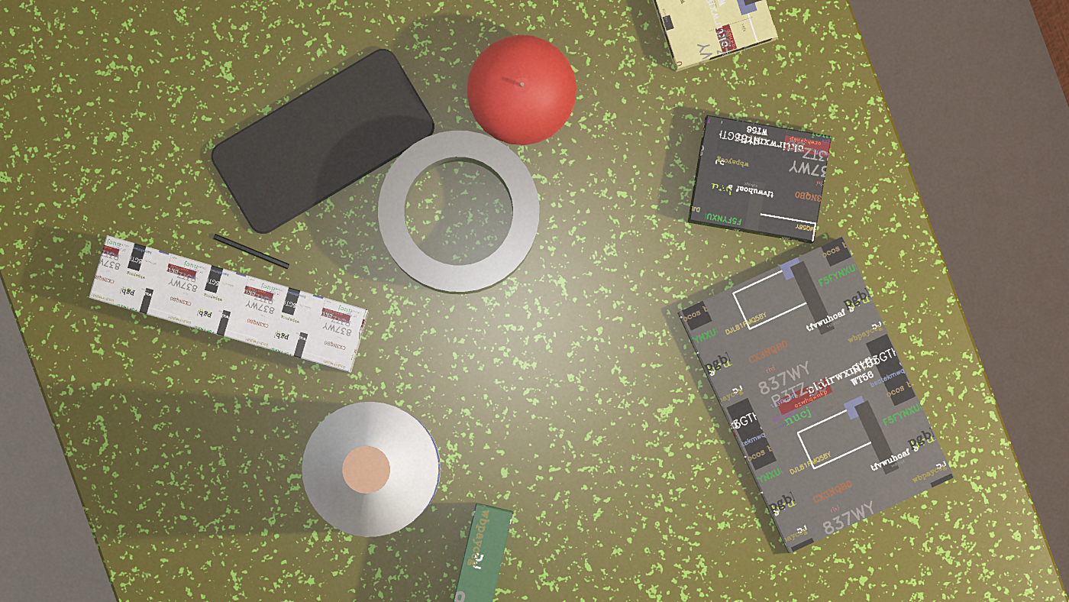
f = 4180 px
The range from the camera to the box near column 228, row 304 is 291 centimeters.
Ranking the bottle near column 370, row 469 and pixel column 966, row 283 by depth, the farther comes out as pixel column 966, row 283.
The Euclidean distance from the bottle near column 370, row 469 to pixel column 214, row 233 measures 37 centimeters.
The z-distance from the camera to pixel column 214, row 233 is 296 centimeters.
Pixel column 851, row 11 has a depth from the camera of 297 centimeters.
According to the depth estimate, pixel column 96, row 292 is 291 centimeters from the camera.
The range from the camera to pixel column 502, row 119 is 290 centimeters.
